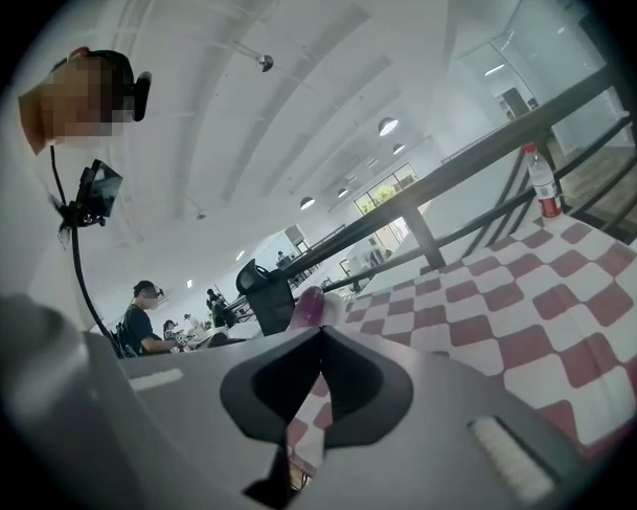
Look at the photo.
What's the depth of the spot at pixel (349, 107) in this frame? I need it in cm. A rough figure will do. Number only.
322
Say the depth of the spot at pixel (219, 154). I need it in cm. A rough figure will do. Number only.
282
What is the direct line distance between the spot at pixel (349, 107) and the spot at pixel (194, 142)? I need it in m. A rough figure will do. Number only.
3.78
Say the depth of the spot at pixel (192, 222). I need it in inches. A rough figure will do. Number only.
152
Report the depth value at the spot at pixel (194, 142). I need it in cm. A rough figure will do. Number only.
207
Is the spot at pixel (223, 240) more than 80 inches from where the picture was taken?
yes
